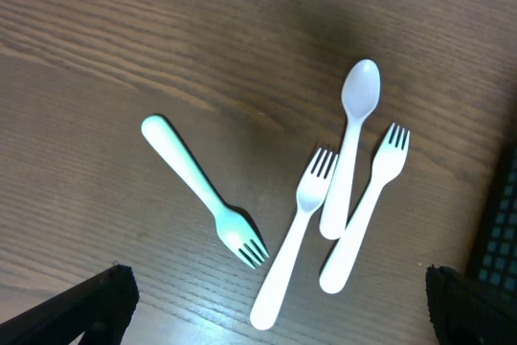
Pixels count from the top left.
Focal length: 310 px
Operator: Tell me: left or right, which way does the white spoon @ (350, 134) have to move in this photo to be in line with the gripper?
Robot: left
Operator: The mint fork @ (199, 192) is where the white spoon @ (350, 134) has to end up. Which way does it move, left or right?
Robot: left
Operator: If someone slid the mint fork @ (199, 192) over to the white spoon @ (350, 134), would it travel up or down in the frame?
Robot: up
